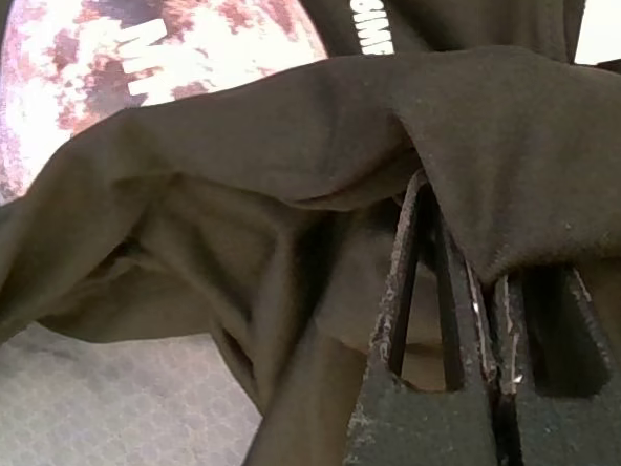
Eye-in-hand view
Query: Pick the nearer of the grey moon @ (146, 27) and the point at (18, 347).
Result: The grey moon @ (146, 27), it seems.
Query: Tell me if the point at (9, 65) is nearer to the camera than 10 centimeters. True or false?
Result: False.
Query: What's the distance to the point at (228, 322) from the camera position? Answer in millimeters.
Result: 200 millimeters, roughly.
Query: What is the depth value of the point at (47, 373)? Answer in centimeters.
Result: About 27.9 centimeters from the camera.
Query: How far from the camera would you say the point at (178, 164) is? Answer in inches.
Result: It's roughly 6.7 inches from the lens.
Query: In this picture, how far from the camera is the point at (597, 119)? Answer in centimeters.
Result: 11.8 centimeters from the camera.
